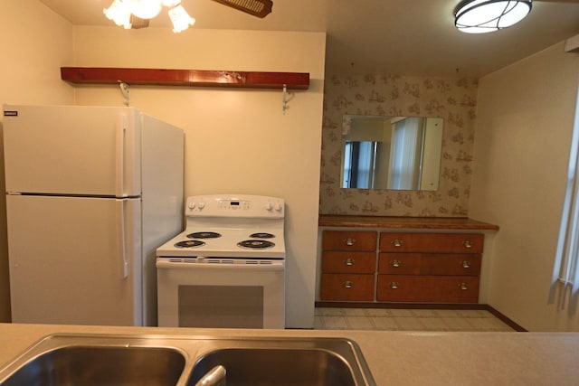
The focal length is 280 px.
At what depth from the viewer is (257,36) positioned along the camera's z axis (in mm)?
2219

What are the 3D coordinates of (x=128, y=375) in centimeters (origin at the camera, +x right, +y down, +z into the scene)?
(-41, 47, 72)

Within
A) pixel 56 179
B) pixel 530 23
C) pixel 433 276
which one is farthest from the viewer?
pixel 433 276

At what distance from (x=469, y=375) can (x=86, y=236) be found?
181cm

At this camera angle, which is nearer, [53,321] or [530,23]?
[53,321]

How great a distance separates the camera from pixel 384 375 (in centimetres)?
63

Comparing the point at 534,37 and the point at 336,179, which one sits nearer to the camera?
the point at 534,37

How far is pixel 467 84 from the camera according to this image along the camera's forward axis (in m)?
3.10

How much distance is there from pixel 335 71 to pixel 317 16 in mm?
1114

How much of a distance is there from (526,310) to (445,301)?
62 cm

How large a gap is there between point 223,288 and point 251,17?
1874mm

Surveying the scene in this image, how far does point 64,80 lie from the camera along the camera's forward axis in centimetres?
213

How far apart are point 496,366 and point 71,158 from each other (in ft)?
6.59

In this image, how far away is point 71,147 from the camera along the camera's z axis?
5.02 ft

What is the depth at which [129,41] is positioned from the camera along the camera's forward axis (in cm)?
221

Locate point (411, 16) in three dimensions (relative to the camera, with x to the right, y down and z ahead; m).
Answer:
(0.84, -1.21, 1.91)

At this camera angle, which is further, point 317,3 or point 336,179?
point 336,179

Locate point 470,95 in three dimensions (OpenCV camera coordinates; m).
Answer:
(2.03, -1.09, 3.11)

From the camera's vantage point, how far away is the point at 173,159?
206 cm

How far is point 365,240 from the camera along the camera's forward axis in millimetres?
2686

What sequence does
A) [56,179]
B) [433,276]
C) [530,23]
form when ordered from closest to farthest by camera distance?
[56,179]
[530,23]
[433,276]

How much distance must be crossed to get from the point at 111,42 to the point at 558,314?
4.06 m

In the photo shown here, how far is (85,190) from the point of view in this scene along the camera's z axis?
155 cm
